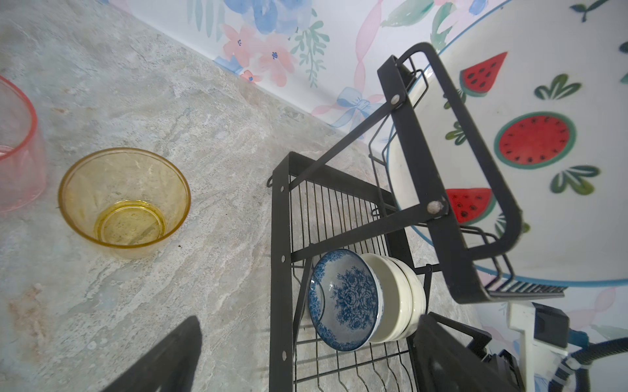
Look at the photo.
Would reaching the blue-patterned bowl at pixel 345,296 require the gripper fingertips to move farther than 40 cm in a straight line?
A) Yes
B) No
B)
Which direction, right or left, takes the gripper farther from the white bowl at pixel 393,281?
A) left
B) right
A)
